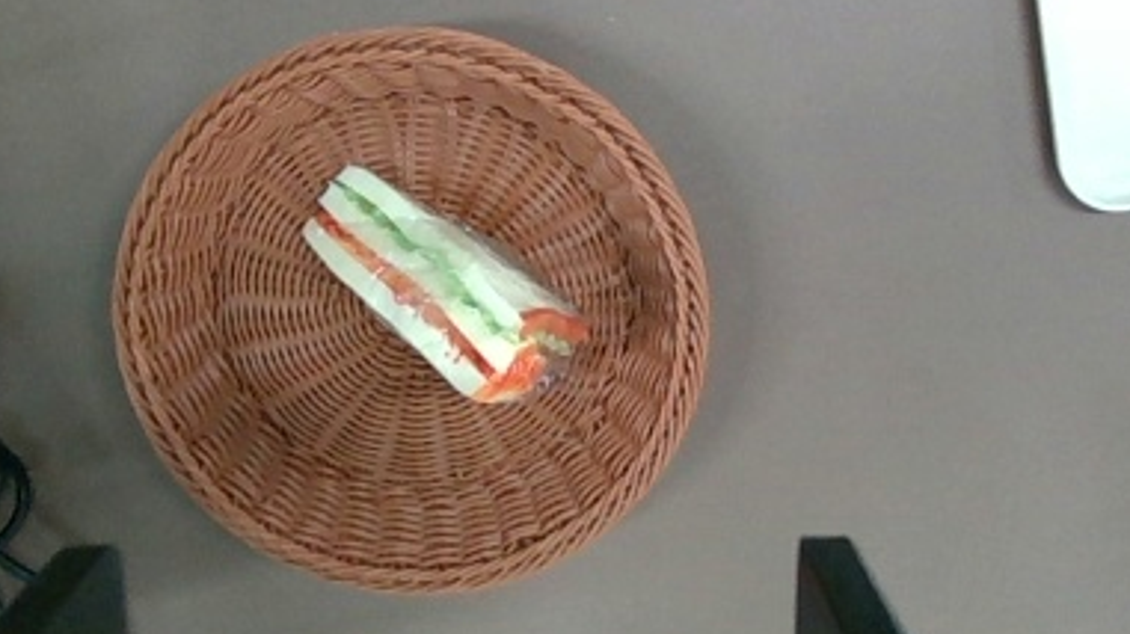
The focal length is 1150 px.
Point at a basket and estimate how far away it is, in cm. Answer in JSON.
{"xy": [247, 422], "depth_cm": 61.8}
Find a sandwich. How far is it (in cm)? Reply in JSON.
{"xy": [449, 285], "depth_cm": 52.3}
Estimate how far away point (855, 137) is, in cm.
61.2
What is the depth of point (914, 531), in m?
0.660
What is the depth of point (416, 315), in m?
0.530
